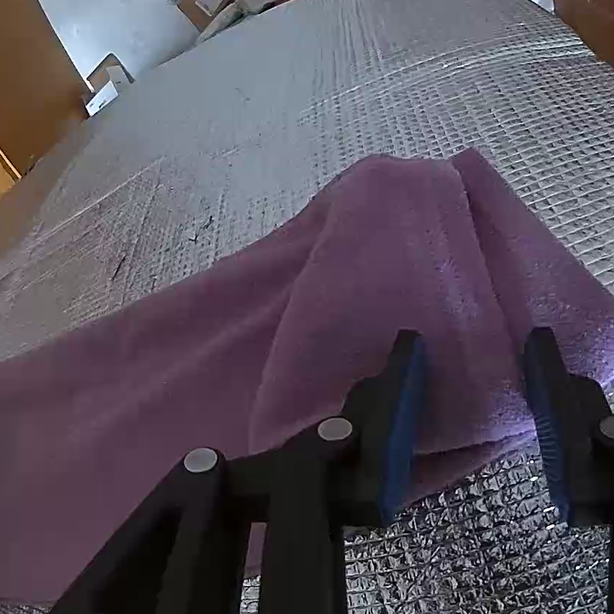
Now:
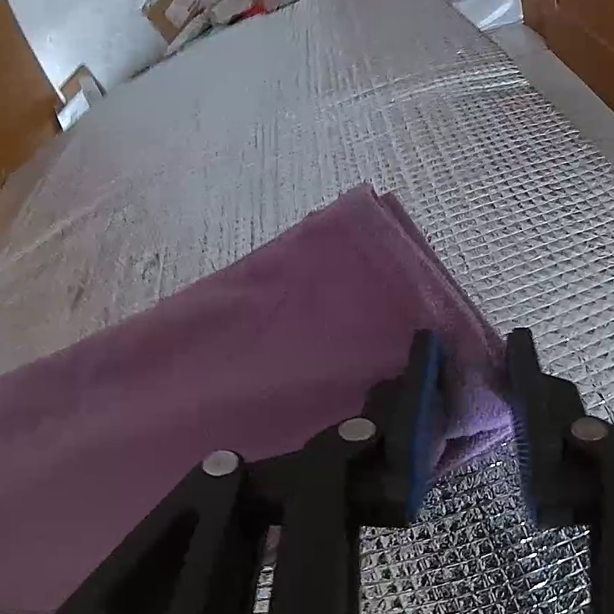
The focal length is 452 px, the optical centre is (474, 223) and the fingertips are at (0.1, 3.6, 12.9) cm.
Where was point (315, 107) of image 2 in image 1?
[354, 84]
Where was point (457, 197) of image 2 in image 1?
[538, 156]
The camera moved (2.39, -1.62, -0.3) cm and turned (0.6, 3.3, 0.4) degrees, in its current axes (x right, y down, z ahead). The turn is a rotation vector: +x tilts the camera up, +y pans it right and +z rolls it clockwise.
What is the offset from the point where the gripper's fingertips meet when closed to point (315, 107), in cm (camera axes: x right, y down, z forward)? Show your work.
In image 1: (354, 84)
Lens distortion: too large to triangulate
Depth ≈ 27.5 cm
Right of the camera ≈ -10.3 cm
Down from the camera ≈ -7.6 cm
Offset = (right, down, depth) − fingertips = (-10.3, -7.6, 27.5) − (0.1, 3.6, 12.9) = (-10.4, -11.2, 14.6) cm
Between the fingers? no
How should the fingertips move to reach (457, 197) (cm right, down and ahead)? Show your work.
In image 1: (538, 156)
Lens distortion: small
Corrected for the turn = (538, 156) rotated by (-0.6, -3.3, -0.4) degrees = (511, 161)
Disparity in x = 511 − 457 = 54 px
Pixels from centre = 511 − 474 = 37 px
Depth = (focal length × move right − pixels from centre × move ahead) ÷ disparity = (452 × 2.39 − 37 × (-0.3)) ÷ 54 = (1080.28 − (-11.1)) ÷ 54 = 1091.38 ÷ 54 = 20.2 cm
Right of the camera = (x − centre x) × depth ÷ focal length = (457 − 474) × 20.2 ÷ 452 = -0.8 cm
Down from the camera = (y − centre y) × depth ÷ focal length = (197 − 223) × 20.2 ÷ 452 = -1.2 cm
Offset = (right, down, depth) − fingertips = (-0.8, -1.2, 20.2) − (0.1, 3.6, 12.9) = (-0.9, -4.8, 7.3) cm
Between the fingers? no
